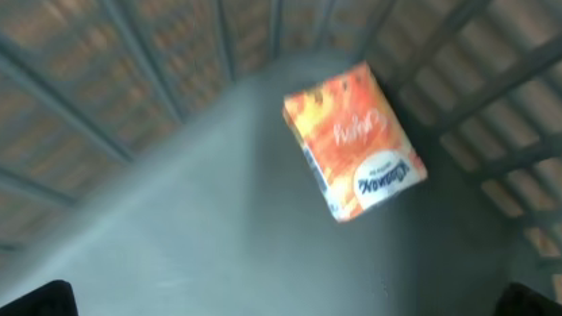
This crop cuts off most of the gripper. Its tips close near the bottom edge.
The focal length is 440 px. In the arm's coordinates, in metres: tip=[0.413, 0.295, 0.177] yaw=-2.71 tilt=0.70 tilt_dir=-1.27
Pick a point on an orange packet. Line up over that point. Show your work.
Orange packet: pixel (365, 162)
Where the gripper would land: (249, 278)
Gap right in the image ≈ 0.062 m
Gap up in the image ≈ 0.064 m
Image right, in the arm's axes = (cos(yaw), sin(yaw)) = (cos(-2.71), sin(-2.71)) = (-0.908, -0.418)
Image up, in the arm's axes = (-sin(yaw), cos(yaw)) = (0.418, -0.908)
Move = gap right × image right + gap up × image up = 0.062 × (-0.908, -0.418) + 0.064 × (0.418, -0.908) = (-0.030, -0.084) m
Goal = tip + move = (0.413, 0.295) + (-0.030, -0.084) = (0.383, 0.211) m
Distance to move = √((-0.030)² + (-0.084)²) = 0.089 m
Lined up to begin with (within 0.02 m)? 0.089 ≥ 0.02, so no
